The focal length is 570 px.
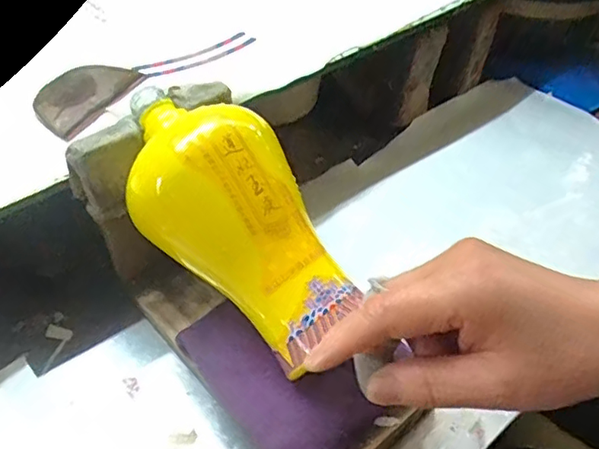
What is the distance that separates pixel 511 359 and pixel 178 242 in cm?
20.3

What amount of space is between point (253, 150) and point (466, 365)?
17.1 cm

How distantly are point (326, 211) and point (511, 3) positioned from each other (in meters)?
0.397

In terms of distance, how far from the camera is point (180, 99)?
1.298ft

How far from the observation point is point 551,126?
2.105 feet

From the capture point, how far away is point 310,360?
10.35 inches

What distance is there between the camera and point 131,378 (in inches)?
16.71

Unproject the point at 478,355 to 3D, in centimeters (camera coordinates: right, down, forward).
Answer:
(7.7, 5.6, 24.7)

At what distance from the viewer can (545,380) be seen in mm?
237

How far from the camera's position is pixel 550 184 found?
60.9 centimetres

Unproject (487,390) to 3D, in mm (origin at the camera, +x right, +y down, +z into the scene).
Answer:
(79, 69, 241)

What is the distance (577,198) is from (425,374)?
0.431 m

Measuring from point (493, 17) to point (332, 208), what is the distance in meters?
0.270

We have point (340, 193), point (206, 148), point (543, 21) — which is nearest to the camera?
point (206, 148)

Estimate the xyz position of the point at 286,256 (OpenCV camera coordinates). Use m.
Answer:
(-0.007, 0.019, 0.329)

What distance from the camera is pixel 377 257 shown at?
0.610 metres

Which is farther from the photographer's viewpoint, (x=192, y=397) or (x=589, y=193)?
(x=589, y=193)

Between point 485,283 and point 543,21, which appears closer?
point 485,283

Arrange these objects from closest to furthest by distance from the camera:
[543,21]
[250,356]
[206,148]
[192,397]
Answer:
[206,148], [250,356], [192,397], [543,21]

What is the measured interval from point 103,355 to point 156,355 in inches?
1.56

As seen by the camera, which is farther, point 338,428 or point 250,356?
point 250,356

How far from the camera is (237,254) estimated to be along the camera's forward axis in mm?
336

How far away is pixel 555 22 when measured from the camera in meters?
0.768
